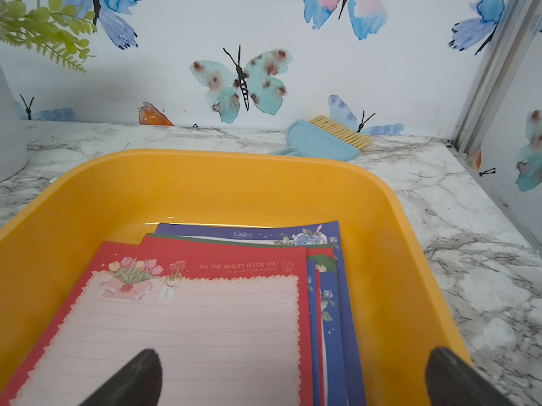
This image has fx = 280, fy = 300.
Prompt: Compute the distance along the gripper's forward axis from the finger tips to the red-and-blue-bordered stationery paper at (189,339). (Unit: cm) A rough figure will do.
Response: Roughly 6 centimeters.

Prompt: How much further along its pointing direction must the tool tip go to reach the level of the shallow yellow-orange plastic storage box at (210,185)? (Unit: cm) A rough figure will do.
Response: Roughly 15 centimeters.

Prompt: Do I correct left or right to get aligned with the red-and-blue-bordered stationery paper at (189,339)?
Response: Left.

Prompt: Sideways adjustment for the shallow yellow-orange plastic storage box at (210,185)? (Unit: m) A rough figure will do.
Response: Left: 0.07 meters.

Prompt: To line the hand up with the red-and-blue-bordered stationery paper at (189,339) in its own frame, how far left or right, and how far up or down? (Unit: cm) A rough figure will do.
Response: Left: 6 centimeters and down: 6 centimeters.

